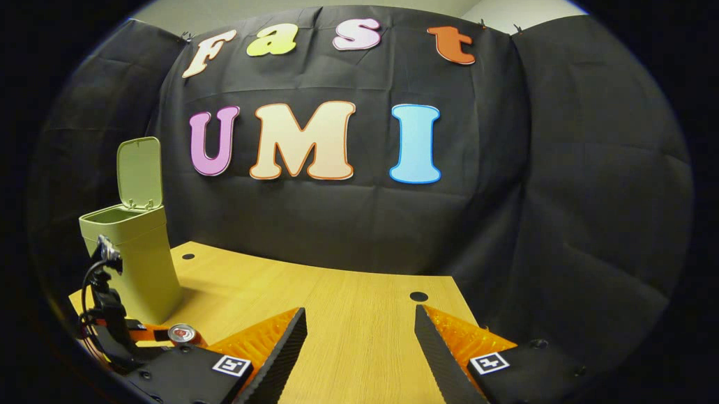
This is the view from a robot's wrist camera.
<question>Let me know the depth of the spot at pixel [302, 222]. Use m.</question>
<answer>Around 0.731m.</answer>
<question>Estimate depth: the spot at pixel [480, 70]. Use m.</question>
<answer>It's about 0.630m away.</answer>
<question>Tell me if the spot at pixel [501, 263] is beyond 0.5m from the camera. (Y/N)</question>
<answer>Y</answer>
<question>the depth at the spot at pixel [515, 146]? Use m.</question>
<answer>The depth is 0.638m.</answer>
